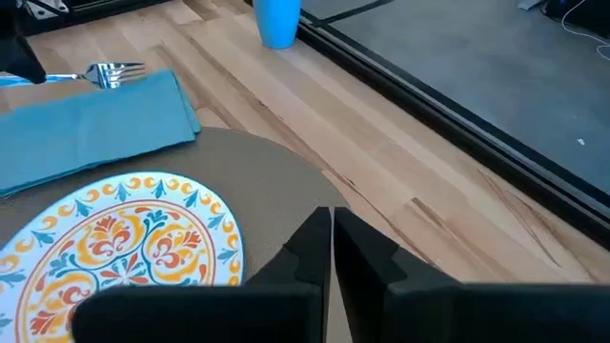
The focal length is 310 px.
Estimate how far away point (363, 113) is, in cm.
40.5
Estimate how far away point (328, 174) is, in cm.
34.1
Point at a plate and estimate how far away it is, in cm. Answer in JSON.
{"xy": [143, 230], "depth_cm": 28.1}
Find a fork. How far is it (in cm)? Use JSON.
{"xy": [107, 75], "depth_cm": 40.5}
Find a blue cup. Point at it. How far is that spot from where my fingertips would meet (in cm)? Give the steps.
Where the fingertips would meet: at (334, 224), depth ≈ 10.9 cm
Blue cup: at (276, 19), depth ≈ 45.6 cm
Ahead = object depth - fingertip depth = 45.6 - 10.9 = 34.7 cm
Right of the fingertips ≈ -5.2 cm
Down from the fingertips ≈ -24.6 cm
Total distance = √(ahead² + right² + down²) = √(34.7² + (-5.2)² + (-24.6)²) = 42.9 cm
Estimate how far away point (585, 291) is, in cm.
3.4
